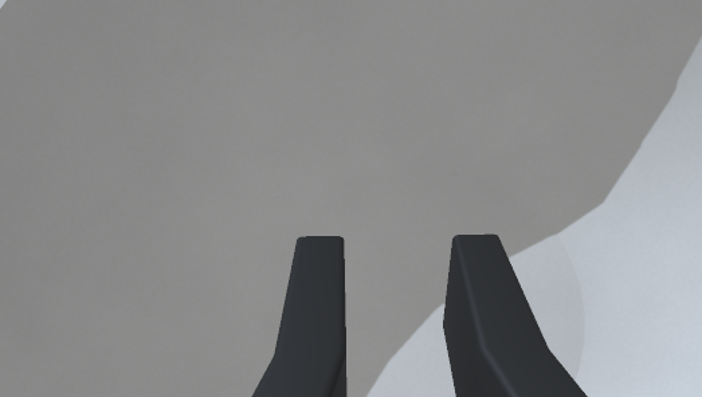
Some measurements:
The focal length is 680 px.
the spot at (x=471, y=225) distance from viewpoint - 170 millimetres
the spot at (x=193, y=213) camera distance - 164 millimetres
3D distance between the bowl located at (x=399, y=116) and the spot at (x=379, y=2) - 29 millimetres
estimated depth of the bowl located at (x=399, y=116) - 173 millimetres
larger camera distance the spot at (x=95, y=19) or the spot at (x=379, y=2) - the spot at (x=379, y=2)
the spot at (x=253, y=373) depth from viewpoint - 165 millimetres
